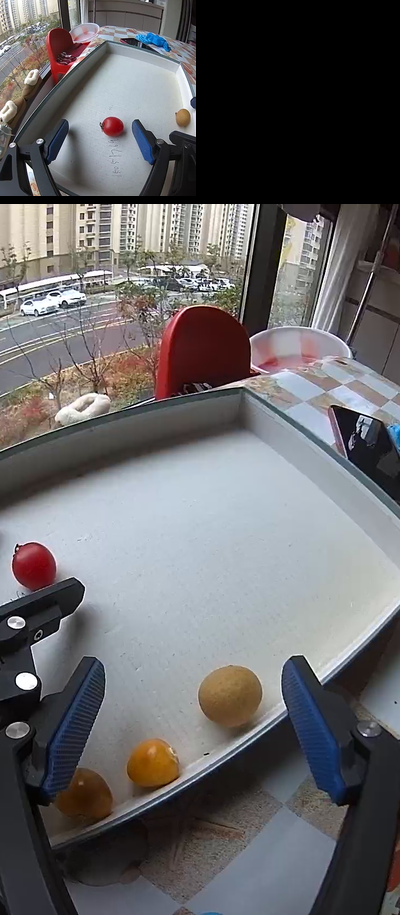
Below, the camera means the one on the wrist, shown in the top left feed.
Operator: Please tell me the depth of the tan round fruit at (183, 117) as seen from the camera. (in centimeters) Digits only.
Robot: 11
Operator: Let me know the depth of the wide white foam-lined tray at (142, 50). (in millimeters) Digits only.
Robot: 229
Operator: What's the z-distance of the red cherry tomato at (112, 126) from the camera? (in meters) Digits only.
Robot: 0.11
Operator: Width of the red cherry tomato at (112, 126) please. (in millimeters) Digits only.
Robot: 25
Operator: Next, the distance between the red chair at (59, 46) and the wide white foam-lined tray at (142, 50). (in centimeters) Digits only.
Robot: 76
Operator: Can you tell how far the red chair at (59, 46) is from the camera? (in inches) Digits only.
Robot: 30
